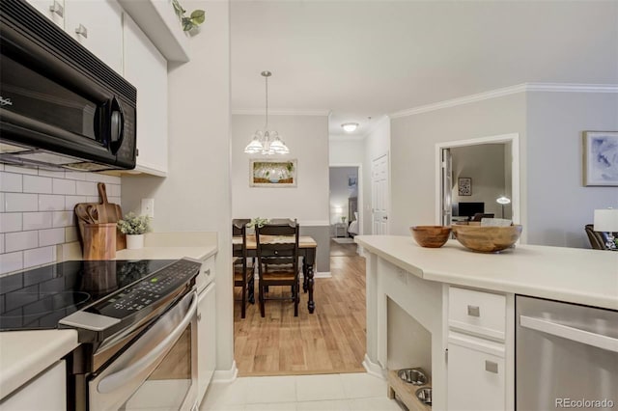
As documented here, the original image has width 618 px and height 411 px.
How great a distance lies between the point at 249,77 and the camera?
3.48 metres

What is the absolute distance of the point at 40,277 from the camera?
1.05 meters

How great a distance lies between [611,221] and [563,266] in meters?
2.79

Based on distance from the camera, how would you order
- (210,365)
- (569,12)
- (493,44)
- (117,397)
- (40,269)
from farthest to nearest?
(493,44) → (569,12) → (210,365) → (40,269) → (117,397)

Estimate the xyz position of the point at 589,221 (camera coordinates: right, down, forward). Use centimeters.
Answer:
(358, 20, 375)

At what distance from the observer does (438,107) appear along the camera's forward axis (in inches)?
175

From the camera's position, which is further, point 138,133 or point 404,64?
point 404,64

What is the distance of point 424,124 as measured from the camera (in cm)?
463

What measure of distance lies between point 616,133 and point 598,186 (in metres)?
0.73

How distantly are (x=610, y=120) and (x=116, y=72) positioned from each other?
17.7 feet

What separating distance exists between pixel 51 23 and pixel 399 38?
2.58 meters

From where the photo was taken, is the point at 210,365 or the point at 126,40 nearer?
the point at 126,40

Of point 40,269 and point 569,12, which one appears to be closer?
point 40,269

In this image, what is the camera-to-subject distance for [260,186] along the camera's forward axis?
4738mm

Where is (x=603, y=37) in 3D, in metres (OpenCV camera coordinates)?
(2.71, -1.55, 2.71)

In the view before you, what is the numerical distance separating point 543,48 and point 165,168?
11.9ft

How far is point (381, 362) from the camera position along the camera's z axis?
5.80 feet

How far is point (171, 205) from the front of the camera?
185 centimetres

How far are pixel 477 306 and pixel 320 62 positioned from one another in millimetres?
2831

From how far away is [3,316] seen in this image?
2.25 feet

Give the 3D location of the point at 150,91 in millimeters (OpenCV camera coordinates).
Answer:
(-873, -629, 1613)

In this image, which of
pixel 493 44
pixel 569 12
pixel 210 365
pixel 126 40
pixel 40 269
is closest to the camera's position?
pixel 40 269

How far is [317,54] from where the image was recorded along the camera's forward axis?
294 cm
